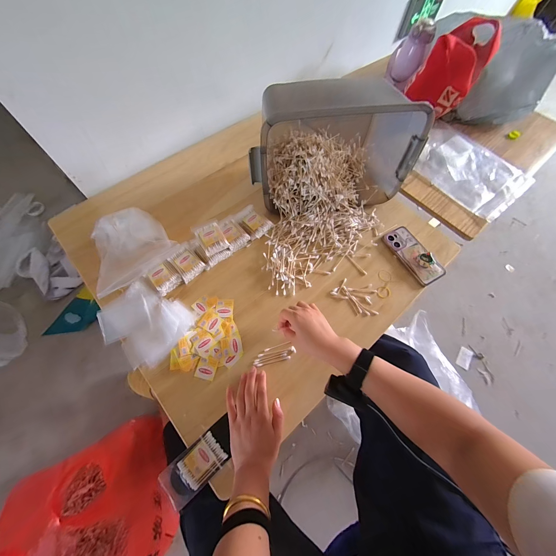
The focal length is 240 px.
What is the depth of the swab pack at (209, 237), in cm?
58.7
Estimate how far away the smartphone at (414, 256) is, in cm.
62.2
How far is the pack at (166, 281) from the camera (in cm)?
56.4
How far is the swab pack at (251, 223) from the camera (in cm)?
63.1
